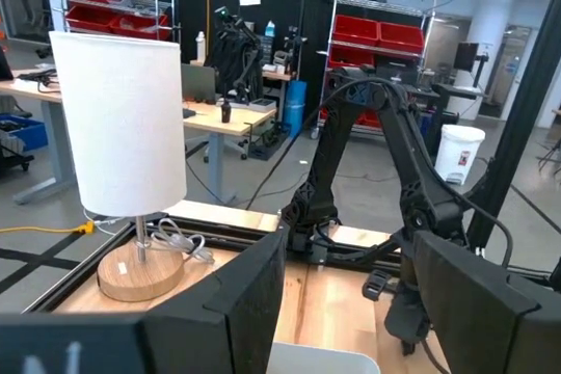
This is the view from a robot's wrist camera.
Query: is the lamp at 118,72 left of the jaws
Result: Yes
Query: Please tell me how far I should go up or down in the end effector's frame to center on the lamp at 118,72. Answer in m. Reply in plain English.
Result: Aligning the fingers with the lamp at 118,72, as seen in the wrist camera, takes a vertical move of 0.052 meters up.
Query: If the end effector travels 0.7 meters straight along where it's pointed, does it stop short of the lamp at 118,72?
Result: No
